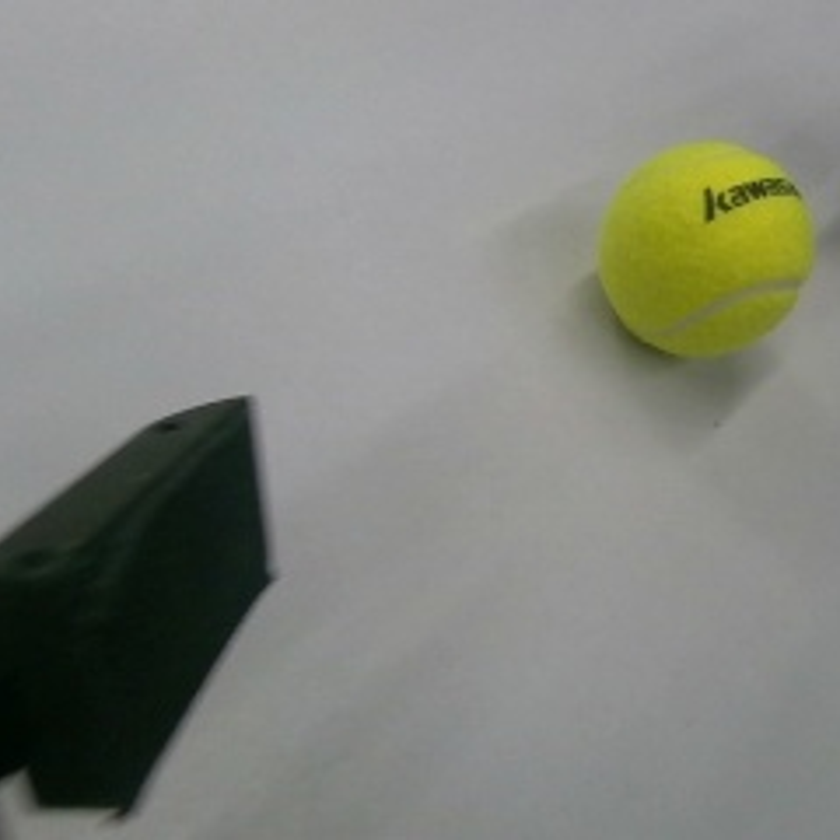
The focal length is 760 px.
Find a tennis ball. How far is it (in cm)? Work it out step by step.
Position in the image: (705, 239)
Endpoints: (627, 326), (783, 170)
Apparent span = √((783 - 627)² + (326 - 170)²) = 221 px
Physical span ≈ 6.3 cm
Distance from the camera = focal length · physical span / apparent span = 760 · 6.3 / 221 = 21.7 cm
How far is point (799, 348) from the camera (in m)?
0.288
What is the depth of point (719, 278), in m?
0.211
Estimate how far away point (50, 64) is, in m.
0.240
